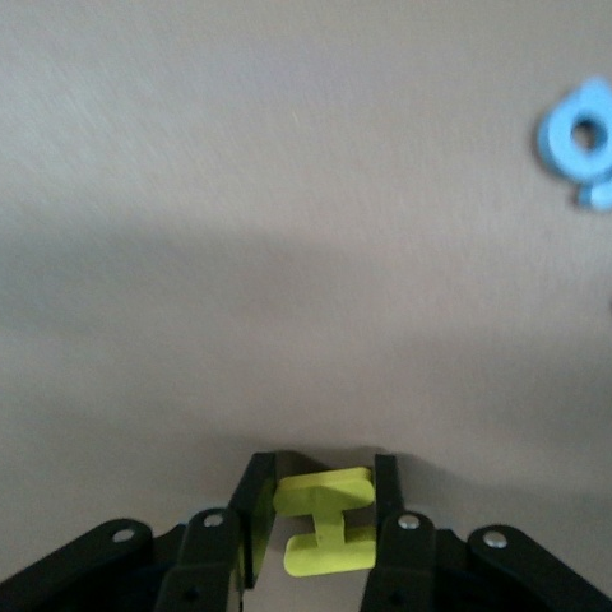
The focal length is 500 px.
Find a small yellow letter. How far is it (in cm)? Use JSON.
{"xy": [327, 518], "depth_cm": 14.9}
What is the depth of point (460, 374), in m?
0.156
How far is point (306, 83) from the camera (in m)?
0.146
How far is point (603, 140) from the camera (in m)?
0.142
